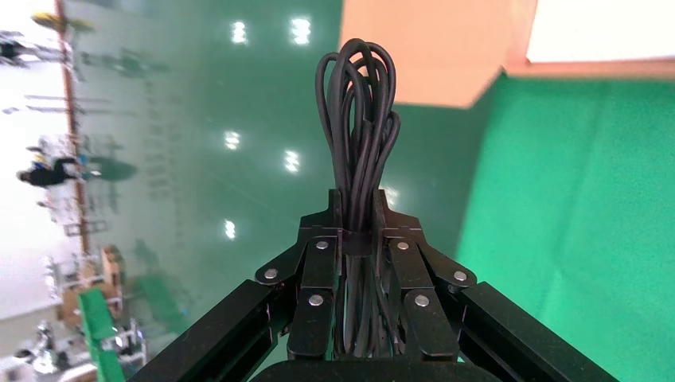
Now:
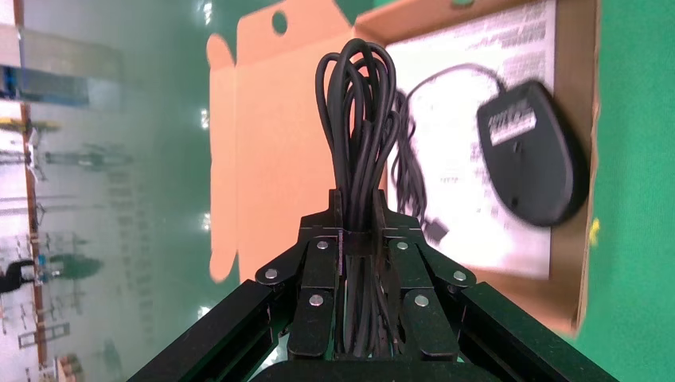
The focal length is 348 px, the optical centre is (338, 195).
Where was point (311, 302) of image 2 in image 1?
on the gripper
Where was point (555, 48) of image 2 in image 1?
out of view
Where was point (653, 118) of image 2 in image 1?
out of view
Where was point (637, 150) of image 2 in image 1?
out of view
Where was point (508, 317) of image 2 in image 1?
on the gripper
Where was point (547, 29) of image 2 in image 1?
out of view
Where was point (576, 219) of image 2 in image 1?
out of view
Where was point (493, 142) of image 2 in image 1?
out of view
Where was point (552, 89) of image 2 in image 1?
out of view
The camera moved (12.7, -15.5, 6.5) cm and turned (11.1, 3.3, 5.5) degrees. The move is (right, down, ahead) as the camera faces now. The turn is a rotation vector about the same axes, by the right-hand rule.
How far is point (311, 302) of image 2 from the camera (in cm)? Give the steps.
Match in image 1: it moves with the camera, so can't triangulate
Depth ~ 9.3 cm
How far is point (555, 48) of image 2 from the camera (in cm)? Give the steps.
Match in image 1: out of view, so can't triangulate
Depth ~ 23.3 cm
